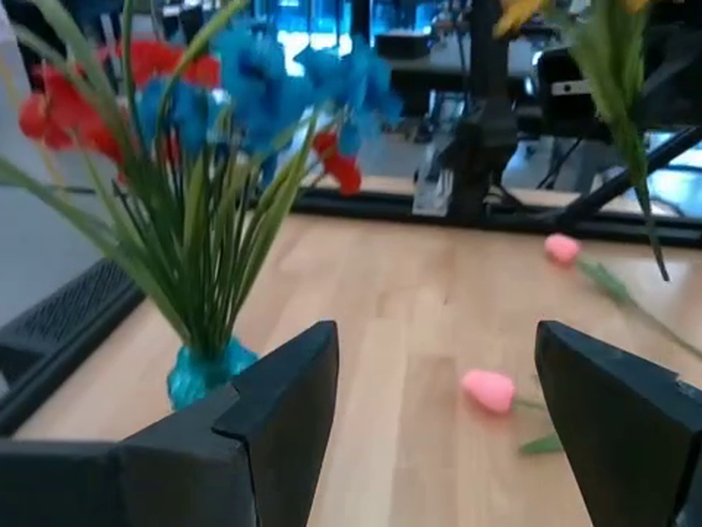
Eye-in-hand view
Would you say point <581, 501> lies more than 42 cm from where the camera is?
A: Yes
B: No
B
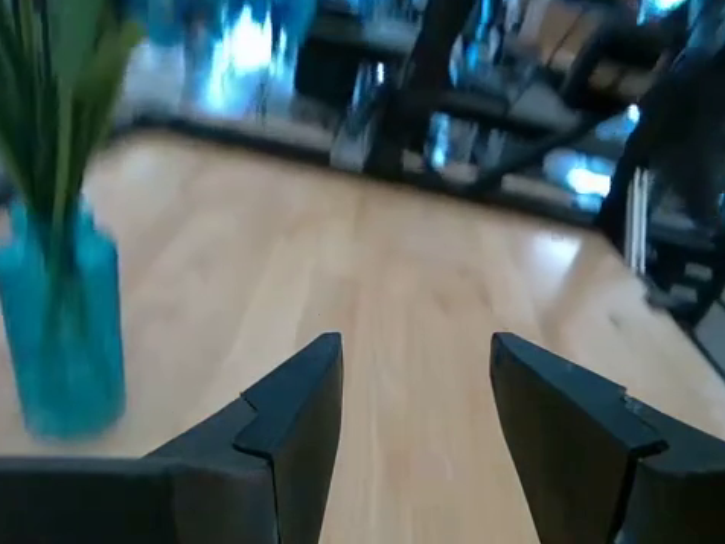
Would you say point <253, 177> lies more than 110 cm from where the camera is?
A: No
B: Yes
A
